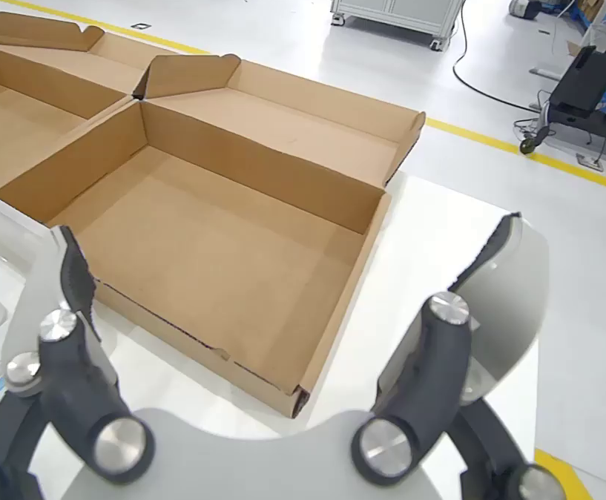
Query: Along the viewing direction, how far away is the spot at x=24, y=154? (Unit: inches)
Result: 15.9 inches.
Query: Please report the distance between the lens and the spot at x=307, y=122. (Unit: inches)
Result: 19.4 inches.
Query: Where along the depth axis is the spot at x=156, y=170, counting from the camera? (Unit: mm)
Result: 419 millimetres.
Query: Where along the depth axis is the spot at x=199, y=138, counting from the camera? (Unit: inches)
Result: 15.9 inches.
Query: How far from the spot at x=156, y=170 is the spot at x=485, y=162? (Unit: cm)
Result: 157.5 centimetres.
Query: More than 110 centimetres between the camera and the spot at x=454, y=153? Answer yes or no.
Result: Yes.
